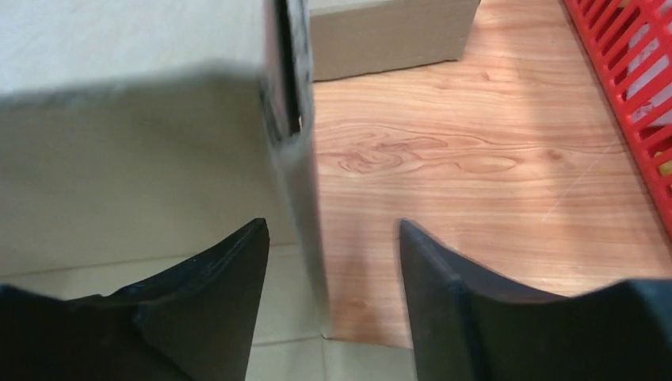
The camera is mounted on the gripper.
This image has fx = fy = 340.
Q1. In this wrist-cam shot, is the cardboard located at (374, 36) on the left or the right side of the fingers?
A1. Right

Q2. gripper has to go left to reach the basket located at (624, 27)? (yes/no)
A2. No

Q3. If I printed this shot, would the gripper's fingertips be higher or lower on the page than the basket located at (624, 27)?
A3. Lower

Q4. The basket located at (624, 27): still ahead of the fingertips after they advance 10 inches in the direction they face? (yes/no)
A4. No

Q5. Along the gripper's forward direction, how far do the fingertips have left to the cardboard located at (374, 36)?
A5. 16.2 centimeters

